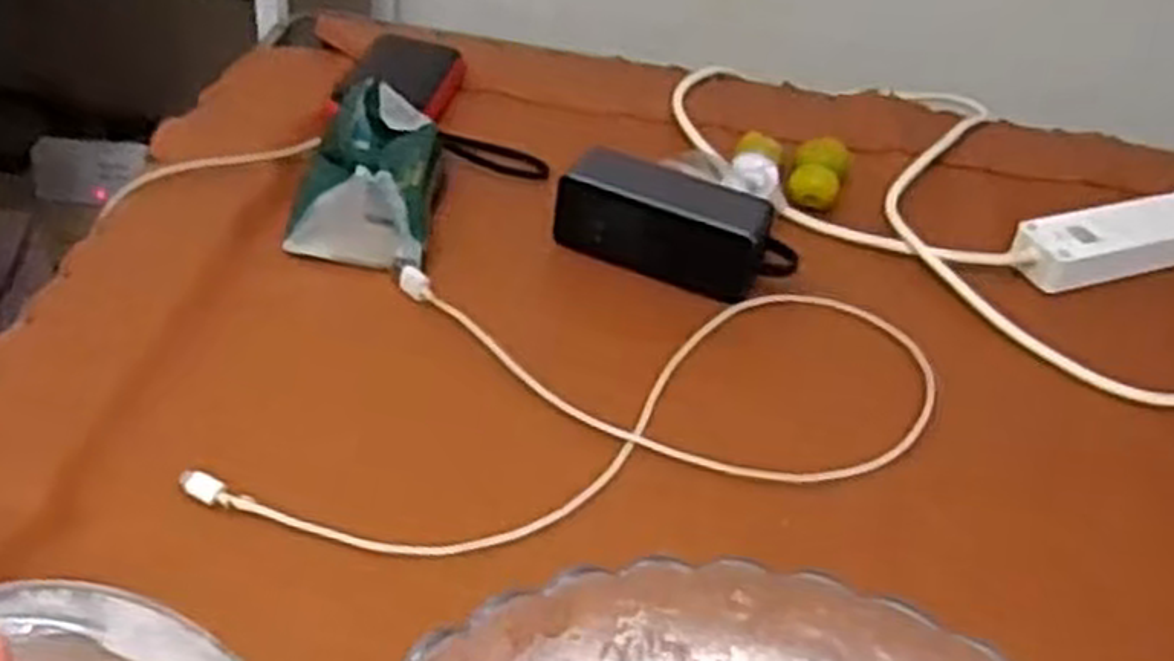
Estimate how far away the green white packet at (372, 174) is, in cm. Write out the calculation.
Edge pixels: (383, 81), (344, 264)
Physical size ~ 11.7 cm
Apparent size = sqrt((383 - 344)**2 + (264 - 81)**2) = 187 px
Focal length ~ 1180 px
Distance = focal length * physical size / apparent size = 1180 * 11.7 / 187 = 73.8 cm
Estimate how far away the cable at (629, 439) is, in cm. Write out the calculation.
Edge pixels: (180, 485), (936, 380)
Physical size ~ 41.4 cm
Apparent size = sqrt((936 - 180)**2 + (485 - 380)**2) = 763 px
Distance = focal length * physical size / apparent size = 1180 * 41.4 / 763 = 64.0 cm
